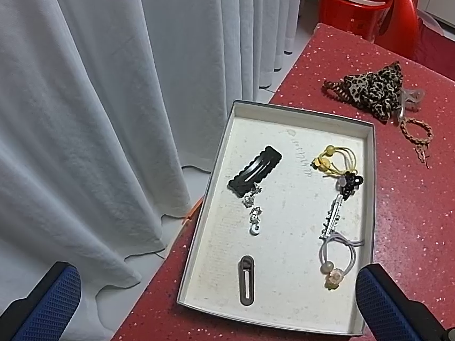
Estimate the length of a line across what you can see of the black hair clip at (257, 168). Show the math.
Real size ~ 8.0 cm
Opposite edges: (234, 191), (277, 151)
Size in pixels = sqrt((277 - 234)**2 + (191 - 151)**2) = 59 px
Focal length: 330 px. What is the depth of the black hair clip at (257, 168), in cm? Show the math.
Distance from the camera = focal length * real size / size in pixels = 330 * 8.0 / 59 = 44.7 cm
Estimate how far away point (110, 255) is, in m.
0.718
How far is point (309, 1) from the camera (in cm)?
144.9
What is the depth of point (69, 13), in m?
0.391
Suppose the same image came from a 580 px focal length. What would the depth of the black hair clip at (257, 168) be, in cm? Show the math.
Distance from the camera = focal length * real size / size in pixels = 580 * 8.0 / 59 = 78.6 cm
